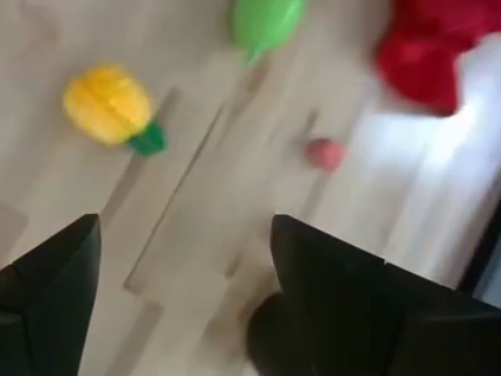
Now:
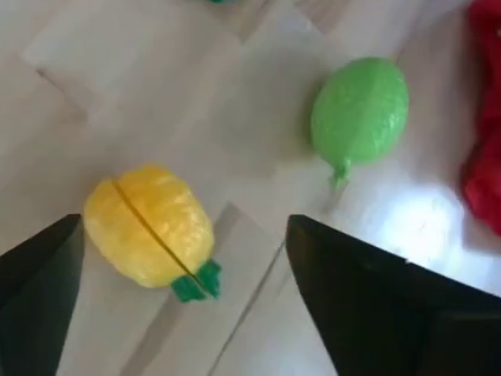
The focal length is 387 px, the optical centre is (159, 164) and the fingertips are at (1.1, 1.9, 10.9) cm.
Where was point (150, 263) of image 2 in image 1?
[108, 127]
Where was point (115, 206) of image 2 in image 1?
[81, 93]
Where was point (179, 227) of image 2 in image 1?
[124, 101]
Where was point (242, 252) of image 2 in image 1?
[186, 120]
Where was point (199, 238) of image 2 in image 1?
[139, 106]
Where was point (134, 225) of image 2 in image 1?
[93, 103]
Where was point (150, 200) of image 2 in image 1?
[104, 85]
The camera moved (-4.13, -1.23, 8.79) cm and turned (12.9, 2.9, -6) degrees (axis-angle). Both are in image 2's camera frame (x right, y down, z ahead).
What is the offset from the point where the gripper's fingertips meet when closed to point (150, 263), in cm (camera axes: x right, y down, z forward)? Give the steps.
Same point in image 1: (108, 127)
Lens distortion: small
Corrected for the turn = (108, 127) rotated by (-12.9, -2.9, 6) degrees = (87, 208)
Parallax in x = 87 - 150 = -63 px
Pixels from centre = 87 - 159 = -72 px
Depth = (focal length × move right - pixels from centre × move ahead) / parallax = (387 × (-4.13) - (-72) × 8.79) / (-63) = (-1598.31 - (-632.88)) / (-63) = -965.43 / (-63) = 15.3 cm
Right of the camera = (x - centre x) × depth / focal length = (150 - 159) × 15.3 / 387 = -0.4 cm
Down from the camera = (y - centre y) × depth / focal length = (263 - 164) × 15.3 / 387 = 3.9 cm
Offset = (right, down, depth) - fingertips = (-0.4, 3.9, 15.3) - (1.1, 1.9, 10.9) = (-1.5, 2.0, 4.4) cm
Between the fingers? no
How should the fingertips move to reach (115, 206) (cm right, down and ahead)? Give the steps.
Same point in image 1: (81, 93)
Lens distortion: small
Corrected for the turn = (81, 93) rotated by (-12.9, -2.9, 6) degrees = (65, 172)
Parallax in x = 65 - 115 = -50 px
Pixels from centre = 65 - 159 = -94 px
Depth = (focal length × move right - pixels from centre × move ahead) / parallax = (387 × (-4.13) - (-94) × 8.79) / (-50) = (-1598.31 - (-826.26)) / (-50) = -772.05 / (-50) = 15.4 cm
Right of the camera = (x - centre x) × depth / focal length = (115 - 159) × 15.4 / 387 = -1.8 cm
Down from the camera = (y - centre y) × depth / focal length = (206 - 164) × 15.4 / 387 = 1.7 cm
Offset = (right, down, depth) - fingertips = (-1.8, 1.7, 15.4) - (1.1, 1.9, 10.9) = (-2.9, -0.2, 4.5) cm
Between the fingers? no
